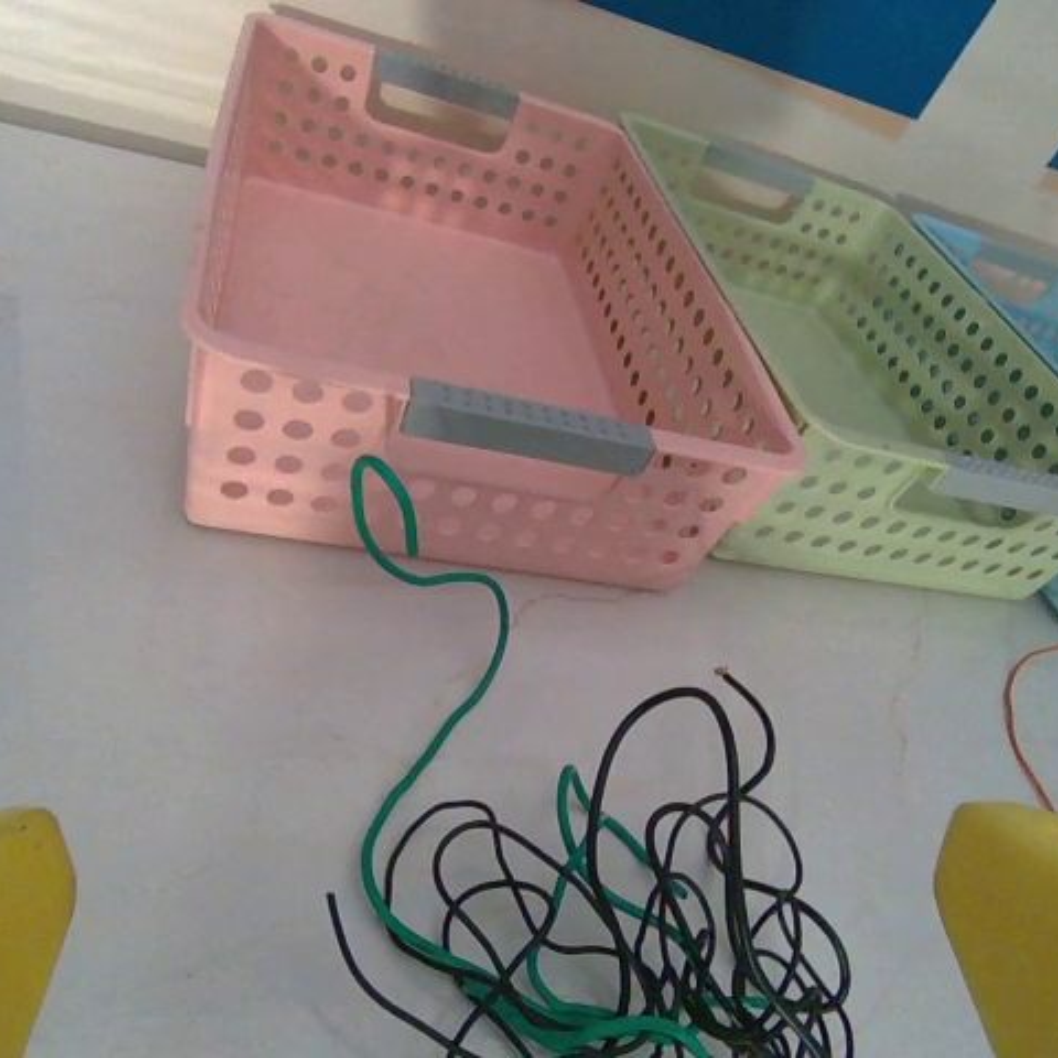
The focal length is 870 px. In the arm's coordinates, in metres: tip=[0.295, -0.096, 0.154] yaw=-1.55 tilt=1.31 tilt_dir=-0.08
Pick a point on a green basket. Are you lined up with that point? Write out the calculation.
Green basket: pixel (959, 472)
Going straight down, the gripper lands: below the image
Gap right in the image ≈ 0.207 m
Gap up in the image ≈ 0.213 m
Image right, in the arm's axes = (cos(yaw), sin(yaw)) = (cos(-1.55), sin(-1.55)) = (0.021, -1.000)
Image up, in the arm's axes = (-sin(yaw), cos(yaw)) = (1.000, 0.021)
Move = gap right × image right + gap up × image up = 0.207 × (0.021, -1.000) + 0.213 × (1.000, 0.021) = (0.217, -0.203) m
New position = tip + move = (0.295, -0.096) + (0.217, -0.203) = (0.512, -0.299) m
Length of the move = √(0.217² + (-0.203)²) = 0.297 m
Lined up (within 0.02 m)? 0.297 ≥ 0.02, so no
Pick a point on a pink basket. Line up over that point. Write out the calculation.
Pink basket: pixel (455, 287)
Going straight down, the gripper lands: below the image
Gap right in the image ≈ 0.023 m
Gap up in the image ≈ 0.381 m
Image right, in the arm's axes = (cos(yaw), sin(yaw)) = (cos(-1.55), sin(-1.55)) = (0.021, -1.000)
Image up, in the arm's axes = (-sin(yaw), cos(yaw)) = (1.000, 0.021)
Move = gap right × image right + gap up × image up = 0.023 × (0.021, -1.000) + 0.381 × (1.000, 0.021) = (0.381, -0.015) m
New position = tip + move = (0.295, -0.096) + (0.381, -0.015) = (0.676, -0.111) m
Length of the move = √(0.381² + (-0.015)²) = 0.381 m
Lined up before moving (within 0.02 m)? 0.381 ≥ 0.02, so no
